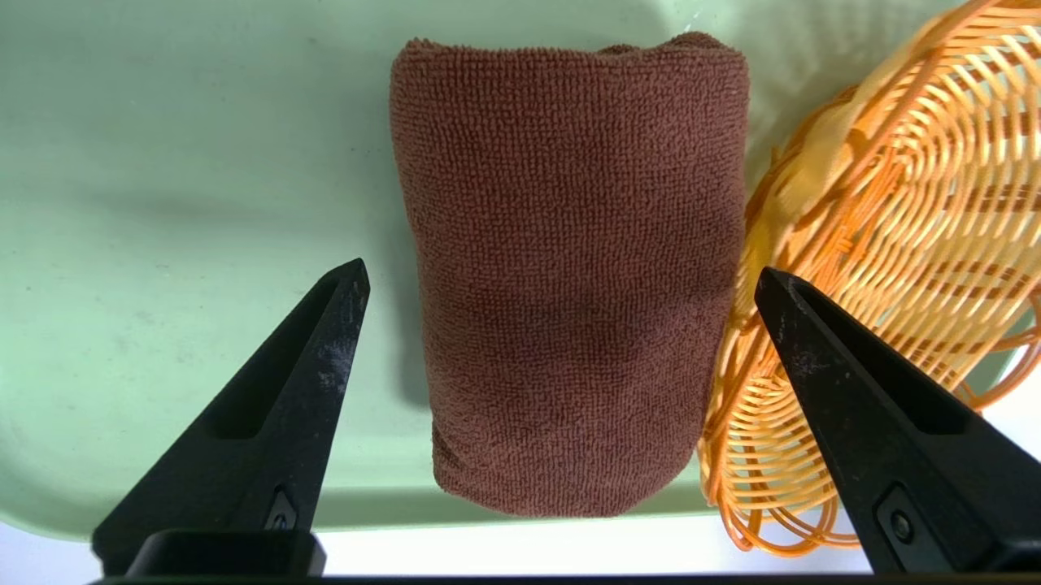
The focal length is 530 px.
Of the green tray and the brown cloth, the camera is farther from the green tray.
The physical width of the brown cloth comes out to 7.7 cm.
